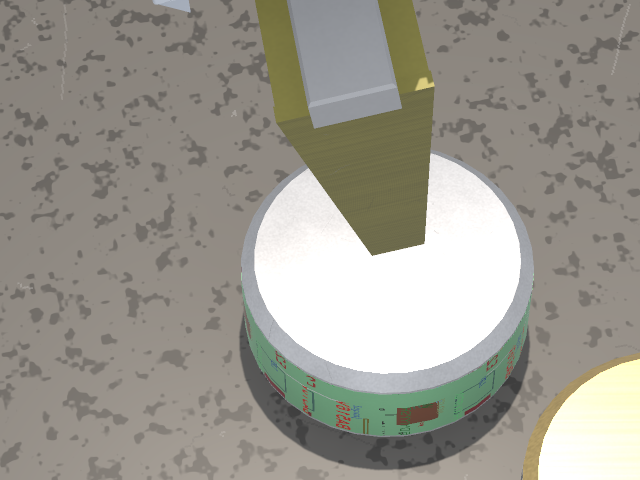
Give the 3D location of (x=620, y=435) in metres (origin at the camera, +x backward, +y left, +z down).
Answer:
(-0.595, -0.082, 0.054)

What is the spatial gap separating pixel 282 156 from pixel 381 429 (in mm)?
106

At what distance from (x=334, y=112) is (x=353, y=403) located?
324mm

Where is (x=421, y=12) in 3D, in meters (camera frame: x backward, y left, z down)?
(-0.719, -0.034, -0.075)

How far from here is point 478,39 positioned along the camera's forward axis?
2.337 ft

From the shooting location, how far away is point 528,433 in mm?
635

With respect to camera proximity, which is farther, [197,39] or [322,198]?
[197,39]

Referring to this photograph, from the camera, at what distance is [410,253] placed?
62.7cm

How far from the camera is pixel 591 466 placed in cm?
59.0

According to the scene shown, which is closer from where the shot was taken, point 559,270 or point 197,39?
point 559,270

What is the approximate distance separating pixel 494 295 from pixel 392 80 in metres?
0.33

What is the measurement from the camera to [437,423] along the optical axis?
0.63m

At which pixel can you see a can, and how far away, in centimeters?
(388,309), 61.8 centimeters

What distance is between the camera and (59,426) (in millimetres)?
639

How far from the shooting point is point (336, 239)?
24.82 inches

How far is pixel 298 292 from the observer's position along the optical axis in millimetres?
621

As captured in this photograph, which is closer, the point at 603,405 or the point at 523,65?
the point at 603,405
